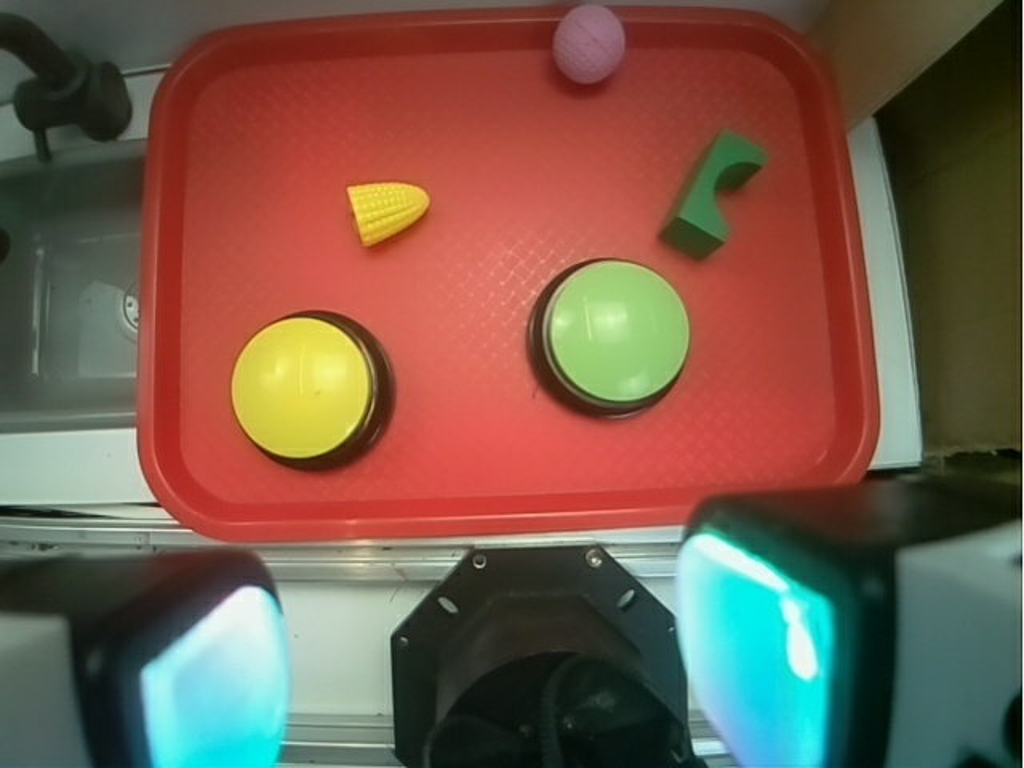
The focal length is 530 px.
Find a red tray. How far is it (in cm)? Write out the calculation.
Position in the image: (178, 464)
Opposite edges: (141, 287), (861, 257)
Span in pixels = √((861 - 141)² + (287 - 257)²) = 721 px
Real span ≈ 43.0 cm
Distance = focal length · real span / span in pixels = 530 · 43.0 / 721 = 31.6 cm
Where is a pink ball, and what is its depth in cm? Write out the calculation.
Position in the image: (588, 42)
Opposite edges: (552, 44), (624, 44)
Span in pixels = 624 - 552 = 72 px
Real span ≈ 4.2 cm
Distance = focal length · real span / span in pixels = 530 · 4.2 / 72 = 30.9 cm
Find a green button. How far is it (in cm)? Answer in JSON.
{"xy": [612, 336], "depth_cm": 27.9}
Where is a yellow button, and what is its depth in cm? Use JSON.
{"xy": [308, 389], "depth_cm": 26.6}
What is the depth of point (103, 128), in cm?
31.4
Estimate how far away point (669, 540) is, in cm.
30.1
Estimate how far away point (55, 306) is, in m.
0.318
